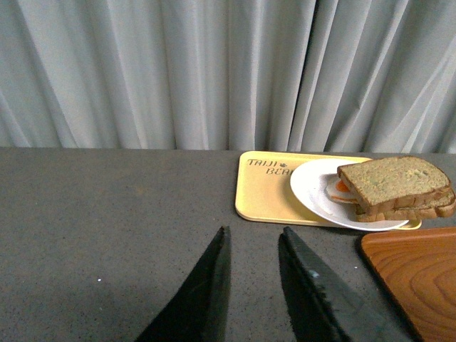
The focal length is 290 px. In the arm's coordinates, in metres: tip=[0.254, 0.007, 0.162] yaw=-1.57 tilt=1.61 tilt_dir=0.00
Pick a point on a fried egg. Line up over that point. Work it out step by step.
Fried egg: pixel (338, 192)
Going straight down, the gripper lands: below the image
Error right in the image ~ 0.195 m
Error up in the image ~ 0.351 m
Image right, in the arm's axes = (cos(yaw), sin(yaw)) = (cos(-1.57), sin(-1.57)) = (0.001, -1.000)
Image up, in the arm's axes = (-sin(yaw), cos(yaw)) = (1.000, 0.001)
Move = error right * image right + error up * image up = 0.195 * (0.001, -1.000) + 0.351 * (1.000, 0.001) = (0.351, -0.195) m
New position = tip + move = (0.254, 0.007) + (0.351, -0.195) = (0.605, -0.188) m
Length of the move = sqrt(0.351**2 + (-0.195)**2) = 0.402 m
Already lined up (within 0.02 m)? 0.402 >= 0.02, so no
